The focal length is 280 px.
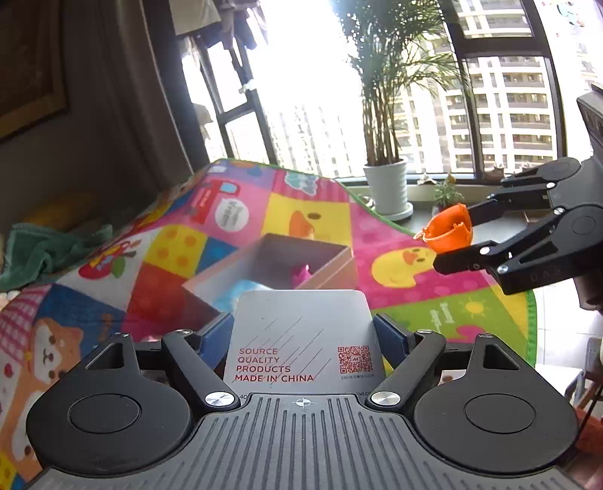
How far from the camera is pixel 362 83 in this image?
1.65 m

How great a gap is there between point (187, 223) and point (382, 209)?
1610mm

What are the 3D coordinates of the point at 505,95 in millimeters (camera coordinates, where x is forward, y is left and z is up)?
(1334, -1395, 1043)

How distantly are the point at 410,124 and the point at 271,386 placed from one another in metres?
2.16

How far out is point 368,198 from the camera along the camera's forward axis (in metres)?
2.15

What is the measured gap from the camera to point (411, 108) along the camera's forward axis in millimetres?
1781

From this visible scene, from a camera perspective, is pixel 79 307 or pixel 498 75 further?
pixel 498 75

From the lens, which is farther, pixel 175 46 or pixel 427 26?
pixel 427 26

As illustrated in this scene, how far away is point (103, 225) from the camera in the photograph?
2.536 feet

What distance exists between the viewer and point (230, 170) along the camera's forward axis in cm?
68.5

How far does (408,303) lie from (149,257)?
1.442 feet

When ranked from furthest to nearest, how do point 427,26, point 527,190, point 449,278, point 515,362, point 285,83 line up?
point 285,83
point 427,26
point 449,278
point 527,190
point 515,362

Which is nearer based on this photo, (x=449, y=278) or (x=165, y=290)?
(x=449, y=278)

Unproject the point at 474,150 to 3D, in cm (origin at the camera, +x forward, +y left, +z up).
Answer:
(163.9, -122.2, 69.0)

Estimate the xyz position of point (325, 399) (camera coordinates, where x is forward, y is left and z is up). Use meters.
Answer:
(0.064, -0.006, -0.038)

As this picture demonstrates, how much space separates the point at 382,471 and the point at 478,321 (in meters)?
0.32

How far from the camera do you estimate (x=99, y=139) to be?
90.2cm

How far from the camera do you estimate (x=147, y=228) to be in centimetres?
56.4

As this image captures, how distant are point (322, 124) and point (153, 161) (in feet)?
6.65

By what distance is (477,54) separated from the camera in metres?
1.27

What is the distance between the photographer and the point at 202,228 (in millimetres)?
535

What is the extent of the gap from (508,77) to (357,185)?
1591mm

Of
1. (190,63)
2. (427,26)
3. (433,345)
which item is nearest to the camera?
(433,345)
